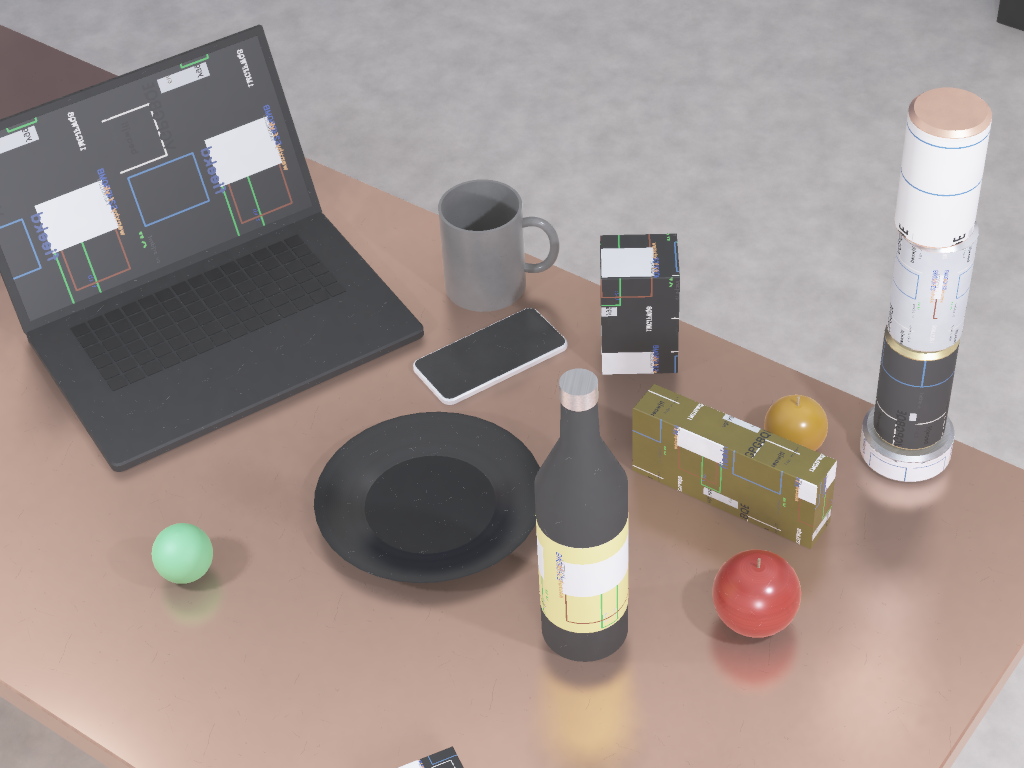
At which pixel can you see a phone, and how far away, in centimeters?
(489, 356), 191.8 centimeters

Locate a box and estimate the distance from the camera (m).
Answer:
[639, 303], 1.836 m

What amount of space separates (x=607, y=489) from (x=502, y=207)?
1.766ft

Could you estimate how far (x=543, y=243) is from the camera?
3.31m

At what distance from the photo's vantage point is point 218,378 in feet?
6.25

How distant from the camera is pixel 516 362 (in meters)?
1.91

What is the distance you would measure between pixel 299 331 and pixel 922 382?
636mm

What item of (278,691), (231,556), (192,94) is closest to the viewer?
(278,691)

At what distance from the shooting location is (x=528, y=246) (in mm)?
3310

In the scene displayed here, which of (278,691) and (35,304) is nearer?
(278,691)

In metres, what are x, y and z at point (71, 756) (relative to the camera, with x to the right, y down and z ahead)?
(-0.597, 0.505, 2.589)

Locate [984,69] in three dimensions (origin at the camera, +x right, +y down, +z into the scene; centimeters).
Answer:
(89.5, -59.6, 362.2)

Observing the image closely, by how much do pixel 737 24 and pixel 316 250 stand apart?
192.8 cm

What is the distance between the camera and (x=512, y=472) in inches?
70.80

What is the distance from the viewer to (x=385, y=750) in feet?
5.23

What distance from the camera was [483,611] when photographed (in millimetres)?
1695

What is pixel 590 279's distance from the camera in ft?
10.63

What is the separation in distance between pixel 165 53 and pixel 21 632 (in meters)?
2.27

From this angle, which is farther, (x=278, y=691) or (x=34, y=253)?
(x=34, y=253)
